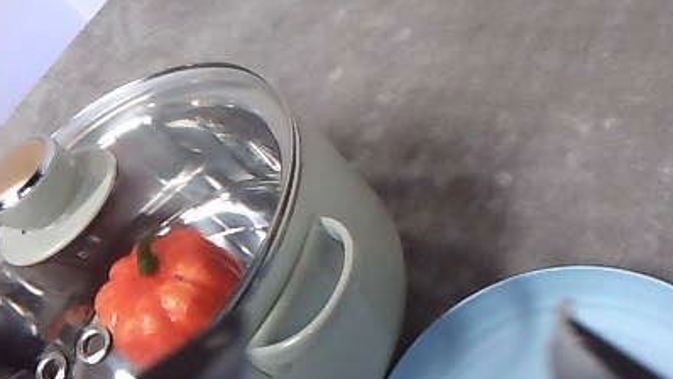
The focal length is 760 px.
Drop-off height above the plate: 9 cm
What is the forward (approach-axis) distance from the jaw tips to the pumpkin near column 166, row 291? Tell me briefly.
Roughly 23.8 centimetres.
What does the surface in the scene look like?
A mottled grey-brown surface
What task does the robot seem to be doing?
Moving food between a pot and a plate
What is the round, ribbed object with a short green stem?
It looks like a small orange-red pumpkin or pepper.
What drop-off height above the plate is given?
9 cm
